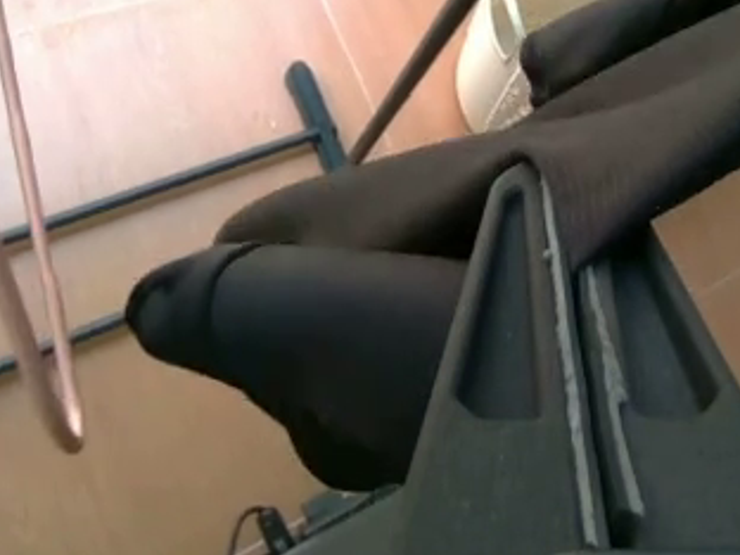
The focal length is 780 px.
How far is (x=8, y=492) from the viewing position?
1.147 meters

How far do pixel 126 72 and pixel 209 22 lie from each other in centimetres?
14.9

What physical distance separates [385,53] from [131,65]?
1.303 ft

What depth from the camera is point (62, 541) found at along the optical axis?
1154 millimetres

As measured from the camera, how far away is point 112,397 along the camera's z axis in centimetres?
117.9

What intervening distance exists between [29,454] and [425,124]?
2.546 feet

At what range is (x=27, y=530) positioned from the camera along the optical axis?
1.148 m

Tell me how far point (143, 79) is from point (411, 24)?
1.462 feet

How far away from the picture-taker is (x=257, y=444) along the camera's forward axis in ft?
3.956

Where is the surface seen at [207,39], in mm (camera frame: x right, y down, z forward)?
(-251, -376, 1250)

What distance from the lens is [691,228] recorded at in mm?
1372

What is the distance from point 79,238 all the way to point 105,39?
304mm

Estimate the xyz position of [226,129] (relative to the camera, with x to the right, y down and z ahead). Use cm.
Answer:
(-21.8, -23.2, 124.2)

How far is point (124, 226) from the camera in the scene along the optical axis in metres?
1.197

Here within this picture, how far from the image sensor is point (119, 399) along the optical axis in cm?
117.9

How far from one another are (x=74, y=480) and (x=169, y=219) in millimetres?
382

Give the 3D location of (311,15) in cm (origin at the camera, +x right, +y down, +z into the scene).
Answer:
(-9.4, -43.5, 128.9)

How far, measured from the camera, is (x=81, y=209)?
1.173 metres
